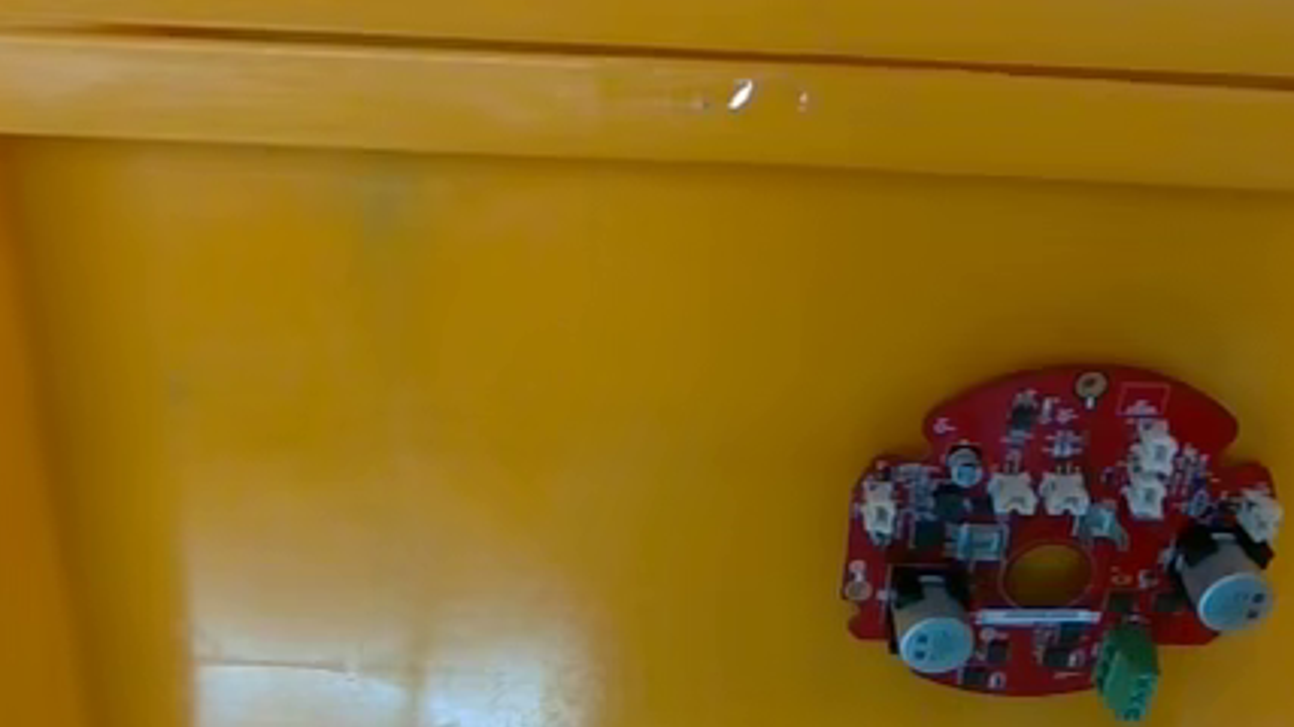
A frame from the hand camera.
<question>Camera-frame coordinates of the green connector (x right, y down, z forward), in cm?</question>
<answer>(10.2, 7.2, 26.7)</answer>
